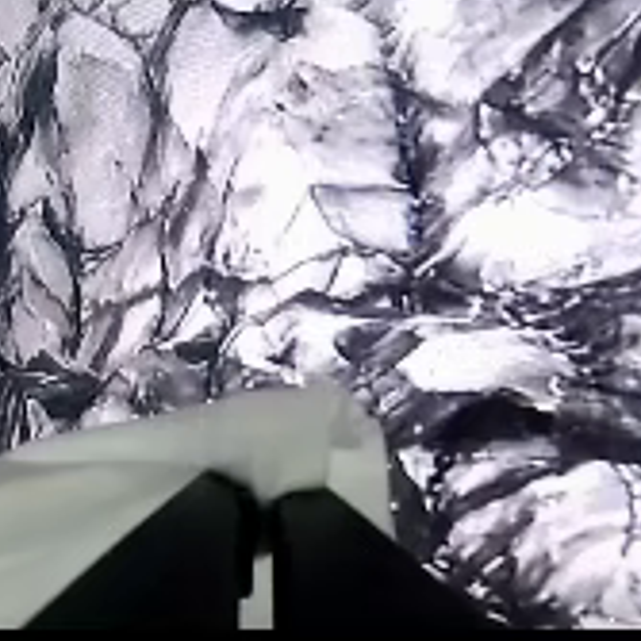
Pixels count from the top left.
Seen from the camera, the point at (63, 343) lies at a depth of 228 mm.
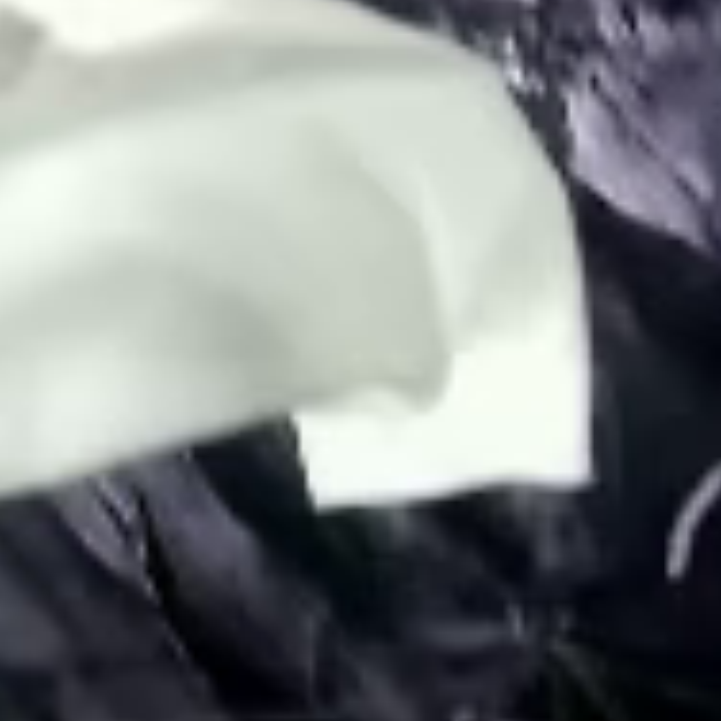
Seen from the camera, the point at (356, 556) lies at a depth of 274 mm.
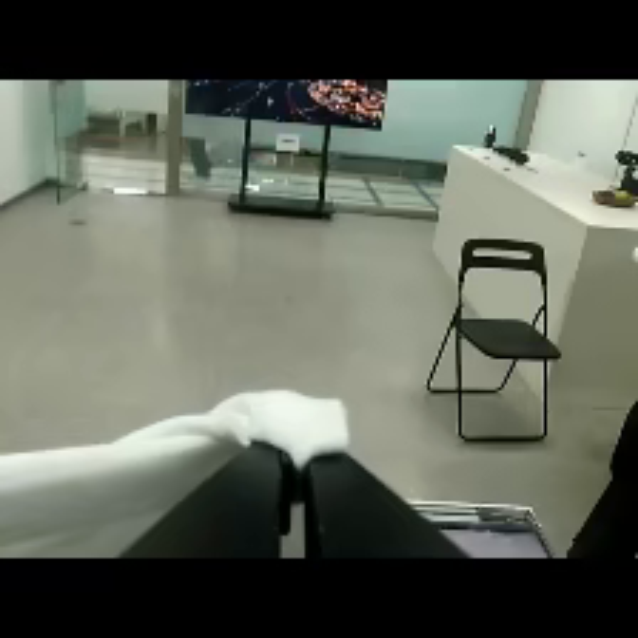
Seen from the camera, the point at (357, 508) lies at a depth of 139 mm.
